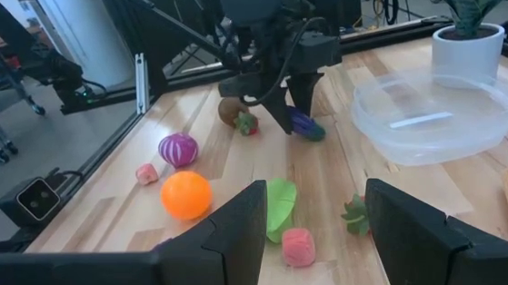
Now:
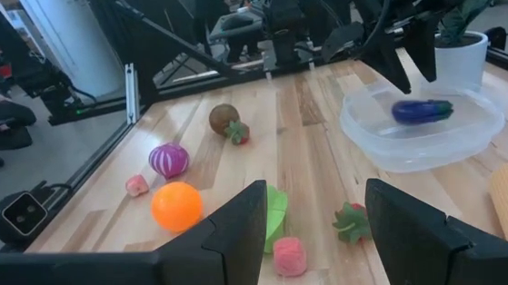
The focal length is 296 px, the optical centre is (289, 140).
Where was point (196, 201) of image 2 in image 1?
[206, 190]
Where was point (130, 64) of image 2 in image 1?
[140, 54]
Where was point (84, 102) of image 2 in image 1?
[94, 91]
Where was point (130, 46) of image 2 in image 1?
[141, 37]
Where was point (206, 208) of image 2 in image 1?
[216, 198]
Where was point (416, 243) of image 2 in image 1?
on the gripper
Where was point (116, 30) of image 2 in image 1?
[127, 20]
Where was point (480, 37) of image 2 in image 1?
[496, 29]
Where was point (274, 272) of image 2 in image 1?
[283, 262]
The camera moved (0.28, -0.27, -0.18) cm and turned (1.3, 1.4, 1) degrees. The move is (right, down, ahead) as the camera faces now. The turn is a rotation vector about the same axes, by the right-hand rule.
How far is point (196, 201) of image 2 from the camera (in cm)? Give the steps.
Same point in image 1: (206, 190)
Lens distortion: small
Without the rotation = (206, 190) rotated by (-1.3, -1.4, -1) degrees = (199, 199)
Parallax in x = 199 - 196 = 3 px, too small to triangulate
Estimated depth ≈ 32.3 cm
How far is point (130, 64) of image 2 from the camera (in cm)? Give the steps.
Same point in image 1: (140, 54)
Lens distortion: small
Without the rotation = (140, 54) rotated by (-1.3, -1.4, -1) degrees = (130, 63)
Parallax in y = 63 - 64 = -1 px, too small to triangulate
Estimated depth ≈ 69.3 cm
